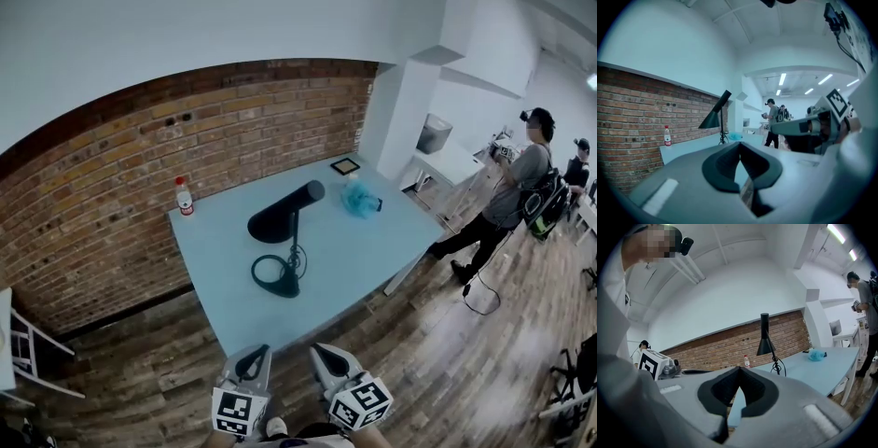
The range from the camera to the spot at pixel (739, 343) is 40 in.
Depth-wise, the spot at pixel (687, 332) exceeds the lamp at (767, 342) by 27 in.
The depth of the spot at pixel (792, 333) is 35 in.
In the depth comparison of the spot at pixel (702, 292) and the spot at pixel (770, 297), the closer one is the spot at pixel (770, 297).
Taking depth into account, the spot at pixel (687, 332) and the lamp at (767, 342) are 52 in apart.
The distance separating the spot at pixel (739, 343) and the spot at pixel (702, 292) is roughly 49 in.
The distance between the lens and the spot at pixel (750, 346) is 39 in.
